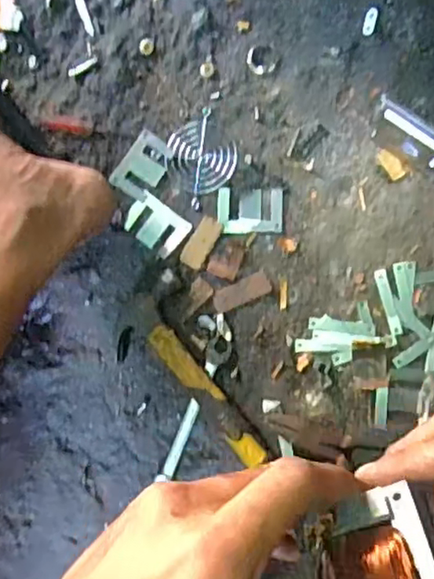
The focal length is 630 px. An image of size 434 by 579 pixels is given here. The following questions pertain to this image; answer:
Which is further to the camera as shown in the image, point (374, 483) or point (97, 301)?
point (97, 301)

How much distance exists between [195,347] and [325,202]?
7.72 inches

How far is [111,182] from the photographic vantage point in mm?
651

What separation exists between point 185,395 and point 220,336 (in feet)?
0.231

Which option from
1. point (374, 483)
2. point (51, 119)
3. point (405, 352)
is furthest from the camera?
point (51, 119)

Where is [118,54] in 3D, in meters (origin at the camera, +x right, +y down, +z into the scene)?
(-0.104, -0.249, 0.673)

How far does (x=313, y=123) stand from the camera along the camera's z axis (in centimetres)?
63.6

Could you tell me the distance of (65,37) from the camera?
68.6 centimetres

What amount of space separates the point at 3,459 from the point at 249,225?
13.76 inches

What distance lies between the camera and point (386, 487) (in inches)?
9.84

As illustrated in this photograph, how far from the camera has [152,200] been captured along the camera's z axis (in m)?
0.651

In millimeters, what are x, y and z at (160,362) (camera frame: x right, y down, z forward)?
(-57, 75, 638)

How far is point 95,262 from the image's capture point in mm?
651

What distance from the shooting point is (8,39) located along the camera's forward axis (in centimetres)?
69.3

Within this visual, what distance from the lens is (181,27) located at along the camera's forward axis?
66.6 centimetres

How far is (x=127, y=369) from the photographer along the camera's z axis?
64.0cm

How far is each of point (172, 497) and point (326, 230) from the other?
1.457 feet

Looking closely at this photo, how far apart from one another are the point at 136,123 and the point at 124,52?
0.079 m

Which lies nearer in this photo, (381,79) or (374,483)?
(374,483)

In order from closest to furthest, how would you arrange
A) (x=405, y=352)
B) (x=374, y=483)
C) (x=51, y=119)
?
(x=374, y=483) < (x=405, y=352) < (x=51, y=119)

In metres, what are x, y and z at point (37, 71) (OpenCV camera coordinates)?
(-0.194, -0.236, 0.689)

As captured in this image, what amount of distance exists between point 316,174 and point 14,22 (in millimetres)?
368

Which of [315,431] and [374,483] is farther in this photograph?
[315,431]
